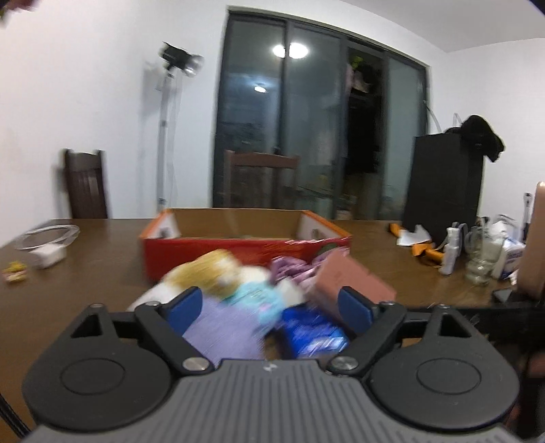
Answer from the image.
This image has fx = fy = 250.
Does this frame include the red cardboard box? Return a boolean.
true

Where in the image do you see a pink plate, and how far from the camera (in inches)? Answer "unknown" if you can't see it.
unknown

